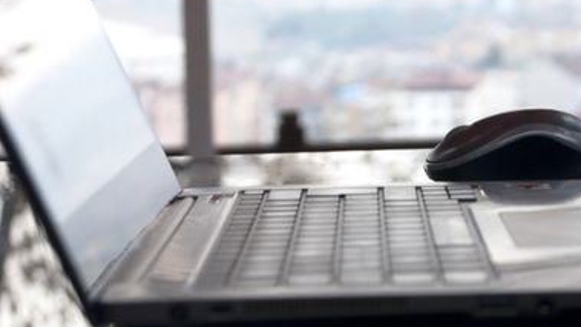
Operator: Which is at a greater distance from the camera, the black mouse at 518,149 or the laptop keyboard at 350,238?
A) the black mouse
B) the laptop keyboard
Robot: A)
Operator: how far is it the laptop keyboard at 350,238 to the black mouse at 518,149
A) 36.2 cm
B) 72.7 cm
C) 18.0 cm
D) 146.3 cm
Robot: C)
